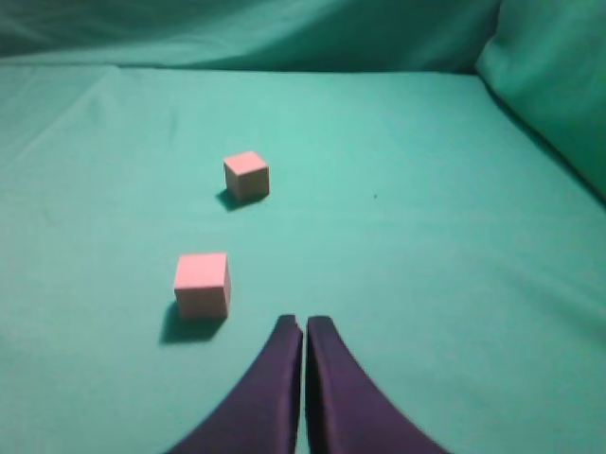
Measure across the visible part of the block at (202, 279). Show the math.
Physical span ≈ 4.0 cm
Edge pixels: (202, 253), (202, 318)
Apparent span = 318 − 253 = 65 px
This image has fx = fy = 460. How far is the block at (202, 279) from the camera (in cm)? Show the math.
Distance = focal length × physical span / apparent span = 460 × 4.0 / 65 = 28.3 cm
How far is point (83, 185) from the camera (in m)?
0.425
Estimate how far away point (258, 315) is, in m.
0.296
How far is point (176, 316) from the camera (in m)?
0.297
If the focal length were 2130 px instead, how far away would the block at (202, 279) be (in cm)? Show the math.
Distance = focal length × physical span / apparent span = 2130 × 4.0 / 65 = 131.1 cm
